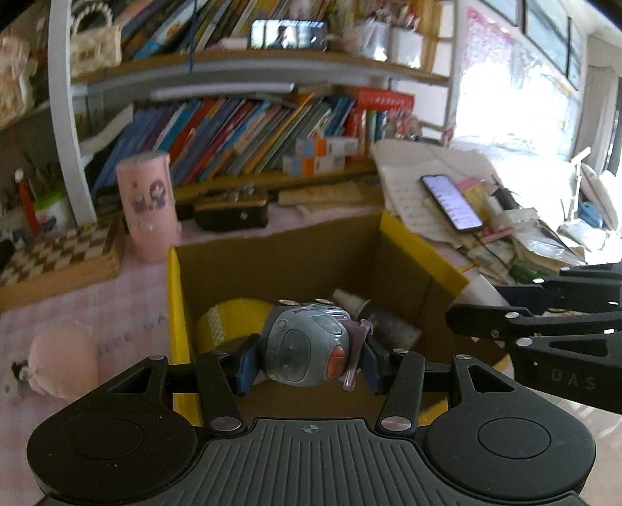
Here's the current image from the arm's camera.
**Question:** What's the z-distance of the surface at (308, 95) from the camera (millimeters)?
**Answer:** 592 mm.

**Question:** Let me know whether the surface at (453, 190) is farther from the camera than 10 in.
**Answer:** Yep.

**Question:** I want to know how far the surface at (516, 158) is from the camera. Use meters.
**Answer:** 1.304 m.

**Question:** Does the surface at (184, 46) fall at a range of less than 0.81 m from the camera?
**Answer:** Yep.

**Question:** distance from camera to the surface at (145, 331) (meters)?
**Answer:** 0.311 m.

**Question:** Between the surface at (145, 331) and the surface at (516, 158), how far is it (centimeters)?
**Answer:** 186.3 cm.

